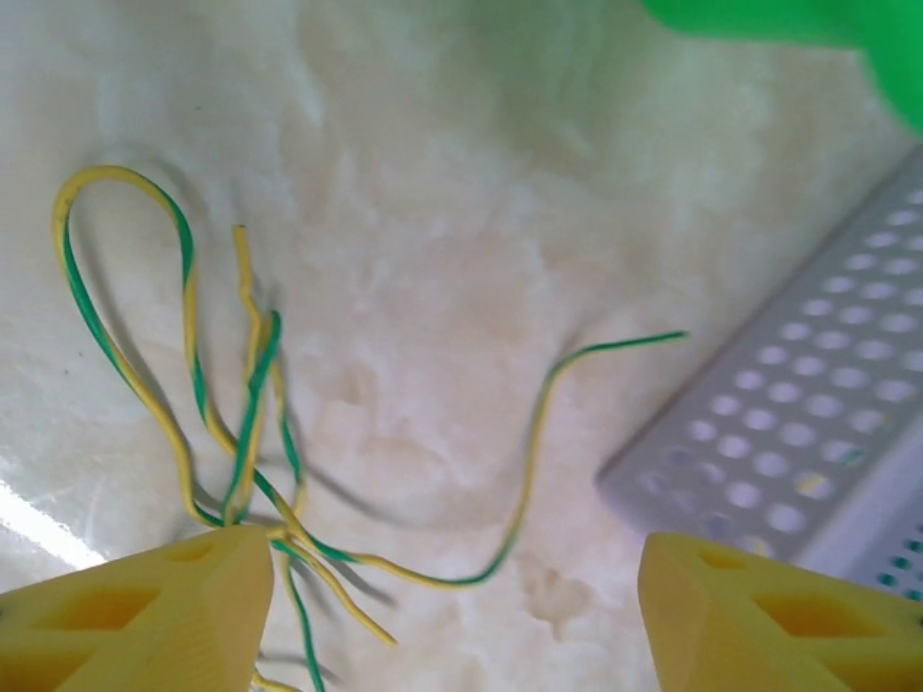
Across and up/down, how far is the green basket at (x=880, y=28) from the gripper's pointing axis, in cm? right: 7.2 centimetres, up: 7.9 centimetres
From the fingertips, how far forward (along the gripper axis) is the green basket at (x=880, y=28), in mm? ~42 millimetres
